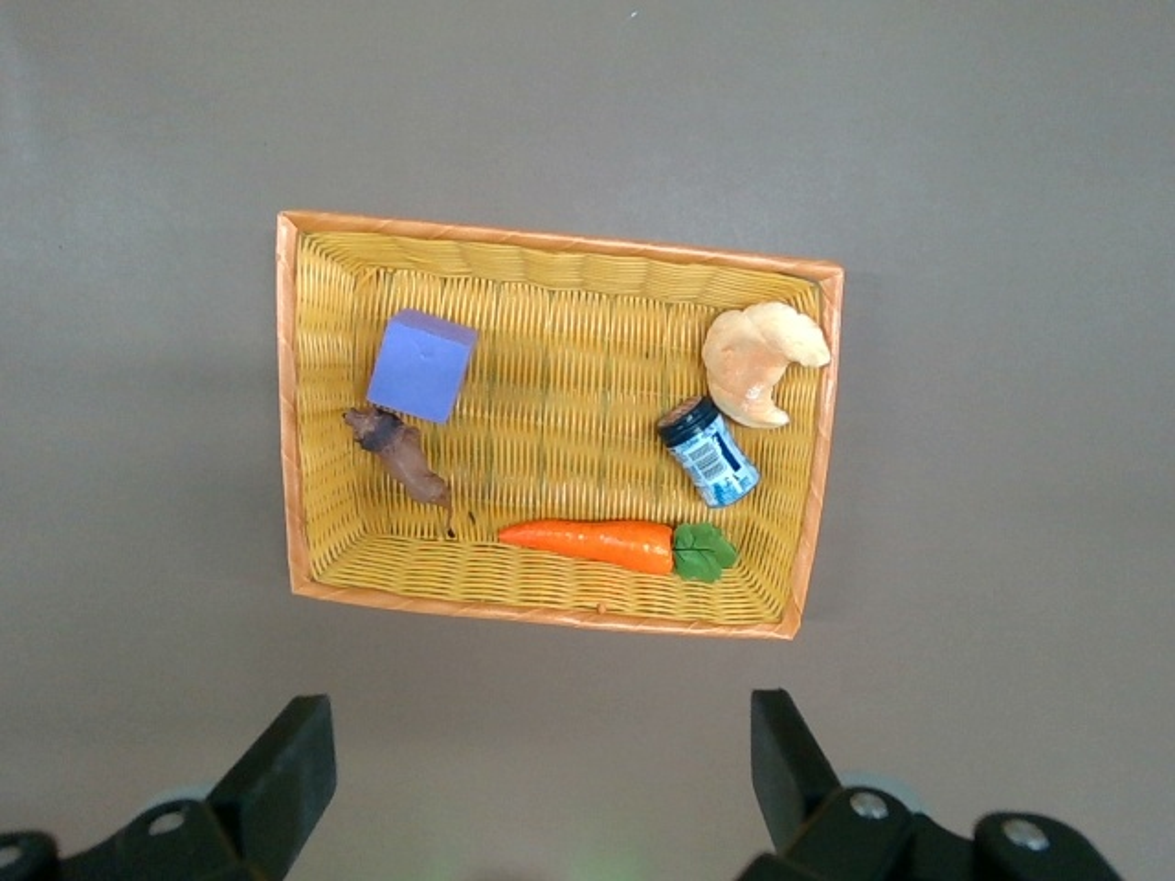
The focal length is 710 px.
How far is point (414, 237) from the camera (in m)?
0.482
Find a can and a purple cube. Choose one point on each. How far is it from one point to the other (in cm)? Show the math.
Can: pixel (694, 432), depth ≈ 52.6 cm
Purple cube: pixel (426, 349), depth ≈ 49.5 cm
Difference in the image plane ≈ 19.9 cm
Depth difference = 52.6 − 49.5 = 3.1 cm
Total distance = √(difference in the image plane² + depth difference²) = √(19.9² + 3.1²) = 20.1 cm
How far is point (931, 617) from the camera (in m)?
0.608
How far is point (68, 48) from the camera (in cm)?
51.8
